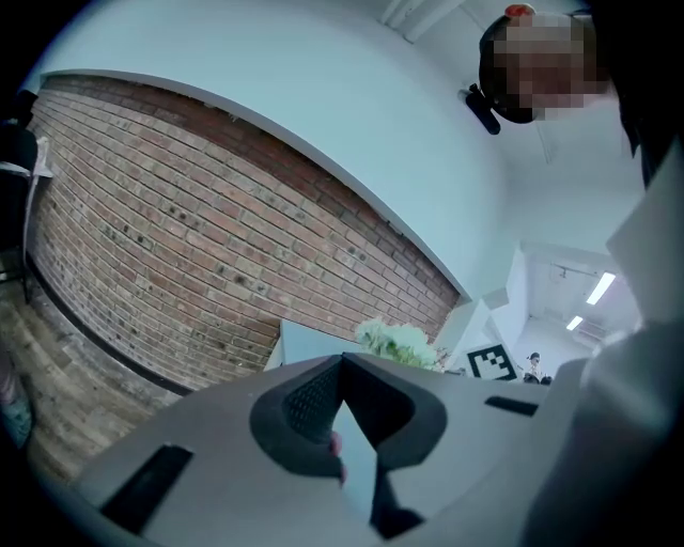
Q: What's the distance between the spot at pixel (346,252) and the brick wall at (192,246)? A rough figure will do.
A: My estimate is 69 centimeters.
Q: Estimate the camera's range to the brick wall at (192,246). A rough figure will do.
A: I'd estimate 52 centimeters.
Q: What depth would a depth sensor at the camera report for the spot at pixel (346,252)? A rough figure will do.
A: The spot at pixel (346,252) sits about 78 centimeters away.
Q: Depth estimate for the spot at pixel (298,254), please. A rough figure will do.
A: About 70 centimeters.
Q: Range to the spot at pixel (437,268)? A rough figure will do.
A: 107 centimeters from the camera.
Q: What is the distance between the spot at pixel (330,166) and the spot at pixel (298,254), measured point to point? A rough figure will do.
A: Just about 40 centimeters.
